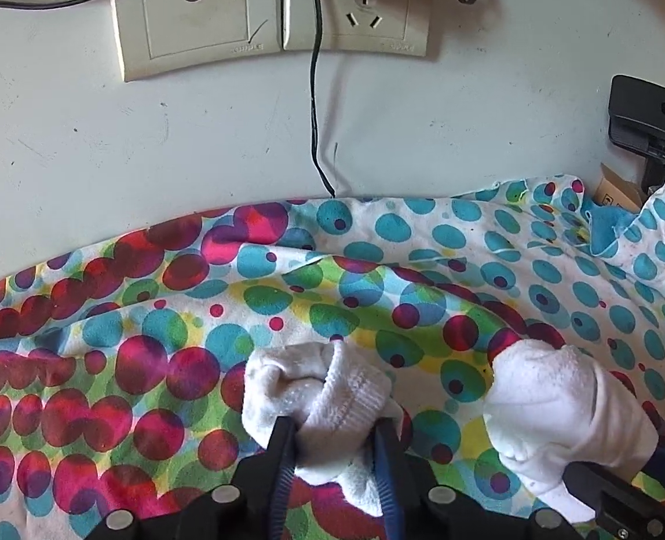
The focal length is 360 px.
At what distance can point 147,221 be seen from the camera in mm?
208

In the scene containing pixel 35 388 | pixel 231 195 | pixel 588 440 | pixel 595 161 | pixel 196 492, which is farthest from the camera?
pixel 595 161

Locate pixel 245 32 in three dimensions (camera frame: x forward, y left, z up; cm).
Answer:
(15.0, 4.3, 12.5)

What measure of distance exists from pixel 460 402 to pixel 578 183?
0.907 feet

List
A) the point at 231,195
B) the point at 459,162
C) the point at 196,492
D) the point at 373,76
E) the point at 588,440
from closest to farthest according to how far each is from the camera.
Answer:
the point at 588,440 < the point at 196,492 < the point at 373,76 < the point at 231,195 < the point at 459,162

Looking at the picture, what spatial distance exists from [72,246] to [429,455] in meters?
0.25

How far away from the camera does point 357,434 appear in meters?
0.11

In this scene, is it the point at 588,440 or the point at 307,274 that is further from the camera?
the point at 307,274

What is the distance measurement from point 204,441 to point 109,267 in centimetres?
13.5

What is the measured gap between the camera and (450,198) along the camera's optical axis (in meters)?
0.27

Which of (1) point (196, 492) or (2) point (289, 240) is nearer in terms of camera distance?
(1) point (196, 492)

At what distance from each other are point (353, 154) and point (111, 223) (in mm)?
163

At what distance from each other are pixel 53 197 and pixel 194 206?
0.318ft

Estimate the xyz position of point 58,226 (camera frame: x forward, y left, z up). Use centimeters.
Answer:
(18.2, 17.8, 3.8)

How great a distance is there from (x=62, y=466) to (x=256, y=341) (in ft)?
0.39

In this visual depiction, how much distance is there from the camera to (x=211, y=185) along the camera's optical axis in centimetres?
21.1

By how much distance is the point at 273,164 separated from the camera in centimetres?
21.6

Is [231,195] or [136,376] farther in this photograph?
[231,195]

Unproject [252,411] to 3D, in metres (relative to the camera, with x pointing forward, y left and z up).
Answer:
(0.115, 0.028, -0.049)

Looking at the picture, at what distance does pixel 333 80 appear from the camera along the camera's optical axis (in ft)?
0.62

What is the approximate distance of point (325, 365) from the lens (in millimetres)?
123

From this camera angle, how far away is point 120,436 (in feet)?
0.42

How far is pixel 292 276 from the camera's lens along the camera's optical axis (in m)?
0.20
